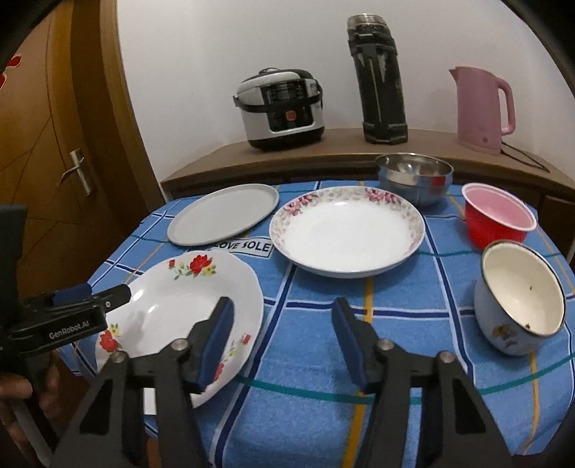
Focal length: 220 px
What distance separates the rice cooker at <280, 108> from pixel <426, 238>?
[a] 21.0 cm
[b] 40.1 cm
b
From where this photo was taken, how far away is the steel bowl at <415, 176>?
[a] 23.0 cm
[b] 13.5 cm
[c] 7.9 cm
[d] 39.2 cm
a
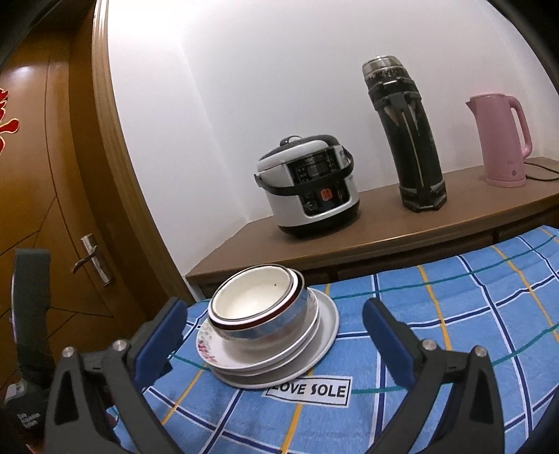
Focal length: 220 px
What distance separates pixel <208, 397> from the plates at <325, 335>?
[a] 17.1 cm
[b] 10.0 cm
[c] 5.9 cm
a
From where this photo was taken, how far away is the plates at <325, 335>?
[a] 15.8 cm
[b] 10.1 cm
[c] 24.8 cm
[d] 6.4 cm
c
